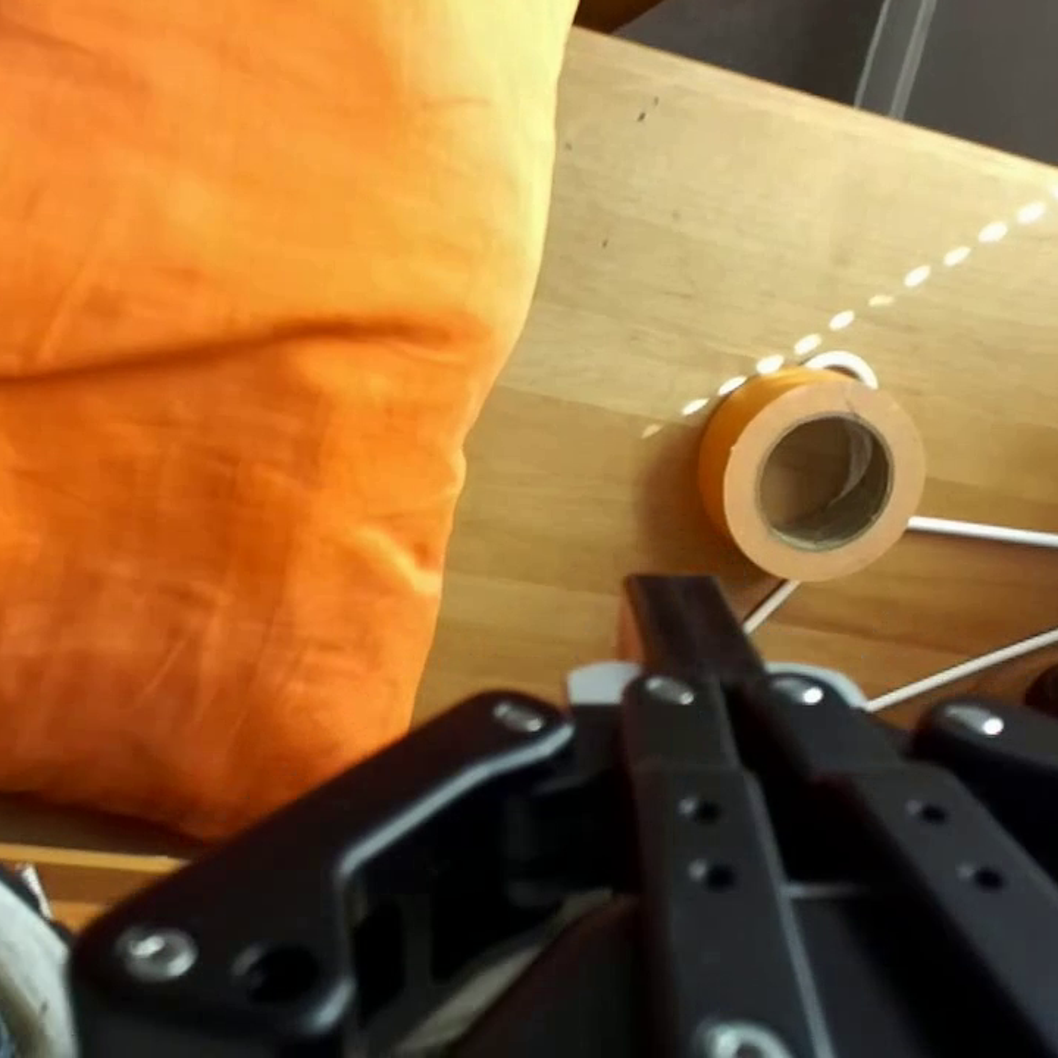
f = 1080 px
The tape roll measures 12.6 centimetres across.
The camera sees the tape roll at a depth of 62.4 centimetres.
